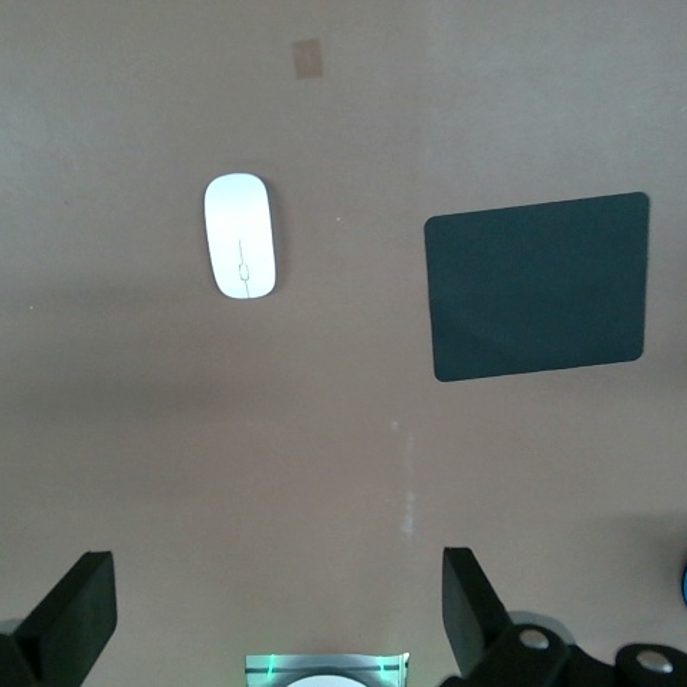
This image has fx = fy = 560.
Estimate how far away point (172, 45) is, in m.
0.47
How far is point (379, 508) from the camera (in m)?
0.61
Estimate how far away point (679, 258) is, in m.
0.52
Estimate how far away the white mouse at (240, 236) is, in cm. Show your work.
Physical size ≈ 11.5 cm
Opposite edges: (233, 173), (247, 298)
Apparent size = sqrt((247 - 233)^2 + (298 - 173)^2) = 126 px
Depth = focal length * physical size / apparent size = 560 * 11.5 / 126 = 51.1 cm
